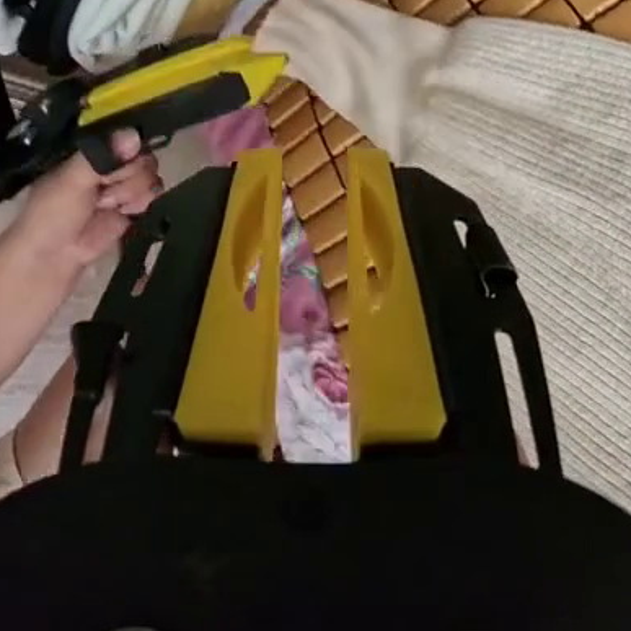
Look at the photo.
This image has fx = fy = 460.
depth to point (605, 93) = 0.170 m
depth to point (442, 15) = 0.223 m
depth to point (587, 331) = 0.192 m
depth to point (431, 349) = 0.076 m
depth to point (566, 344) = 0.199 m
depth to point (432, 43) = 0.223 m
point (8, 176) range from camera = 0.209 m
